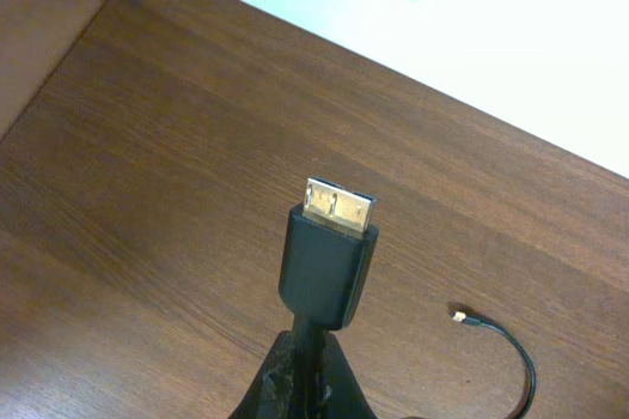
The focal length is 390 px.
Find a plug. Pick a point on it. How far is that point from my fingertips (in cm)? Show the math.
Where the fingertips would meet: pixel (310, 354), depth: about 9.5 cm
Plug: pixel (330, 243), depth: about 7.9 cm
Forward = object depth - fingertip depth = 7.9 - 9.5 = -1.6 cm
Right of the fingertips: about 0.4 cm
Down from the fingertips: about -2.8 cm
Distance = sqrt(forward^2 + right^2 + down^2) = sqrt((-1.6)^2 + 0.4^2 + (-2.8)^2) = 3.2 cm
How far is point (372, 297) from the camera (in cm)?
46.8
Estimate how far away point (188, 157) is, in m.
0.502
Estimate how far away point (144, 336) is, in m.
0.447
